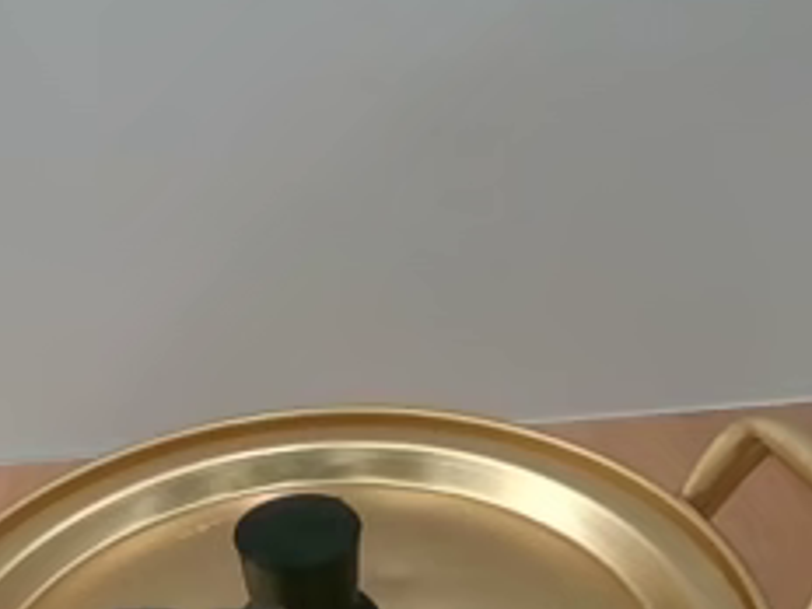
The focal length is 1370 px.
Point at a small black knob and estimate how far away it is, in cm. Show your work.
Position in the image: (302, 572)
Edges: (254, 601), (359, 573)
Size in the image = √((359 − 254)² + (601 − 573)²) = 109 px
Physical size ≈ 2.0 cm
Distance = focal length × physical size / size in the image = 1370 × 2.0 / 109 = 25.1 cm
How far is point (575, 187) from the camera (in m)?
0.416
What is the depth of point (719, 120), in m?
0.409
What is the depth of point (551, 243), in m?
0.424
